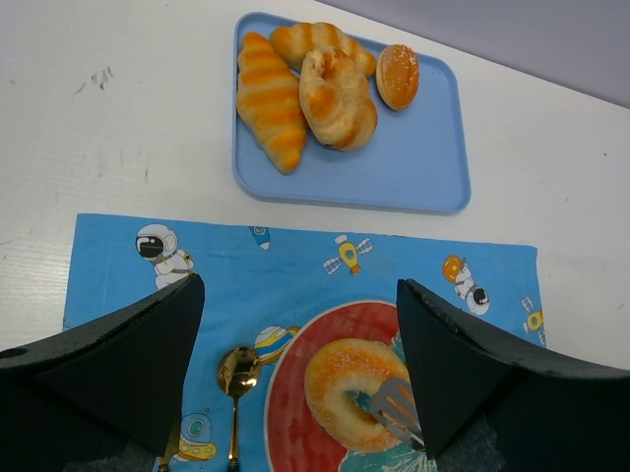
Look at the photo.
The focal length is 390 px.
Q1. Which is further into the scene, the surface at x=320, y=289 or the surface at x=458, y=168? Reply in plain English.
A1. In this photo, of the surface at x=320, y=289 and the surface at x=458, y=168, the more distant one is the surface at x=458, y=168.

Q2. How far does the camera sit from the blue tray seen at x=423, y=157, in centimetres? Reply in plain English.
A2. The camera sees the blue tray seen at x=423, y=157 at a depth of 49.3 cm.

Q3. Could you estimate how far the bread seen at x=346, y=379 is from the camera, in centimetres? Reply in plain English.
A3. The bread seen at x=346, y=379 is at a depth of 32.7 cm.

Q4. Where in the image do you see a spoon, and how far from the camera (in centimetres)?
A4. x=237, y=375, 34.5 cm

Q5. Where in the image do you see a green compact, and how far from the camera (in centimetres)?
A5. I can't see the green compact here.

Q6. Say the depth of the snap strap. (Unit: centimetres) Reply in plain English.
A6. The camera can't see the snap strap from here.

